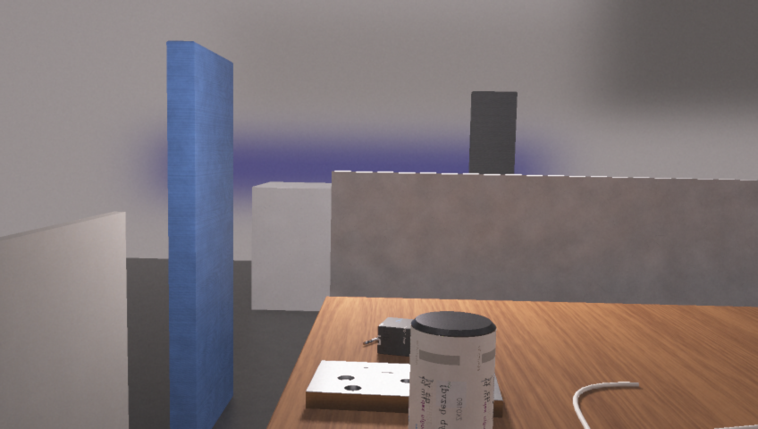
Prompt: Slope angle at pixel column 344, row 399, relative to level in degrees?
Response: 90 deg

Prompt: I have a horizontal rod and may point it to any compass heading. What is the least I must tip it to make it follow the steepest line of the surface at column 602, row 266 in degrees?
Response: 90 deg

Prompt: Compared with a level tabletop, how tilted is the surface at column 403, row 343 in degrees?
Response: 90 deg

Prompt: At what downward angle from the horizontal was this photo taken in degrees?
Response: 5 deg

